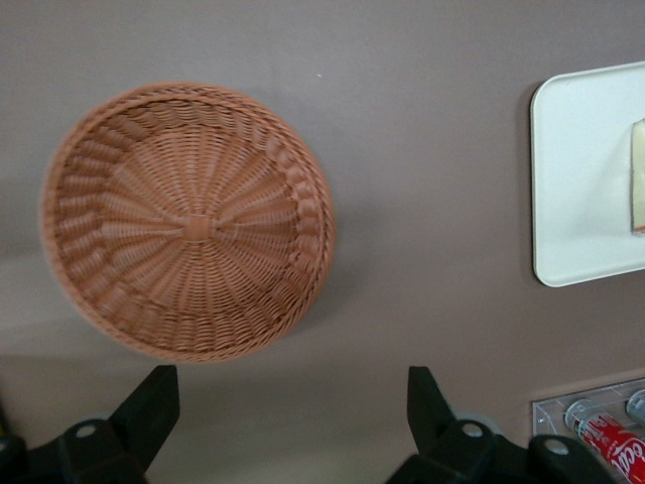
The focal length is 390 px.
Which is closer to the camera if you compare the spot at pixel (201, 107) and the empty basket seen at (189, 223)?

the spot at pixel (201, 107)

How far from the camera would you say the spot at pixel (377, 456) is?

0.562 meters

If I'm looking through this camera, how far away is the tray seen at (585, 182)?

0.496 meters

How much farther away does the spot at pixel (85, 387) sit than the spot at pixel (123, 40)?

0.085 meters

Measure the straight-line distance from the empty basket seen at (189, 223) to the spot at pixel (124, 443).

0.353 meters

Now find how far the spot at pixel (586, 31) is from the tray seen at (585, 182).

0.175 meters

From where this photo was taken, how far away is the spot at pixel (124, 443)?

0.111 meters

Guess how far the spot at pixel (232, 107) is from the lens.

0.375 meters

